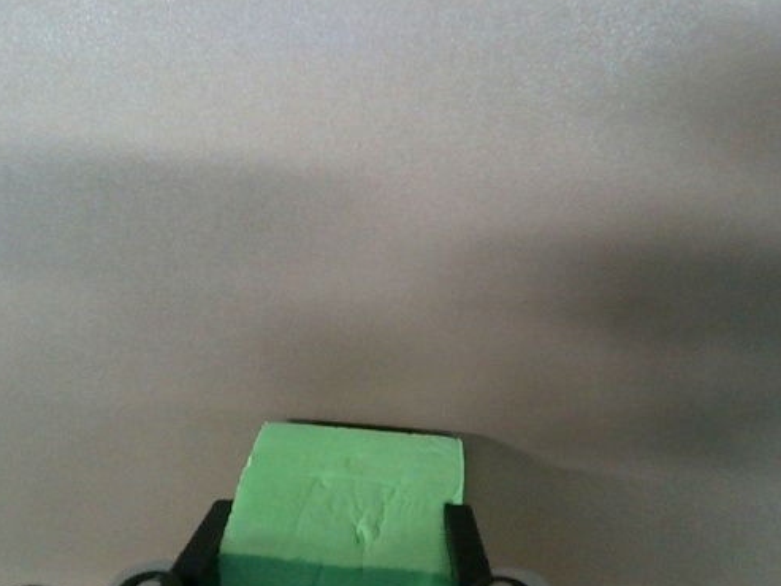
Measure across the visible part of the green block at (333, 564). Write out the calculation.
Physical span ≈ 4.9 cm
Edges: (220, 556), (449, 573)
Span in pixels = √((449 - 220)² + (573 - 556)²) = 230 px
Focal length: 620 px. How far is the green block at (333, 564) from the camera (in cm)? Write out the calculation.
Distance from the camera = focal length · physical span / span in pixels = 620 · 4.9 / 230 = 13.2 cm
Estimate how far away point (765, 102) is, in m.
0.155
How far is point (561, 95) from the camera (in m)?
0.157
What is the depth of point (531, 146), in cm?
16.2
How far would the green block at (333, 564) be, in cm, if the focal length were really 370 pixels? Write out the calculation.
Distance from the camera = focal length · physical span / span in pixels = 370 · 4.9 / 230 = 7.9 cm
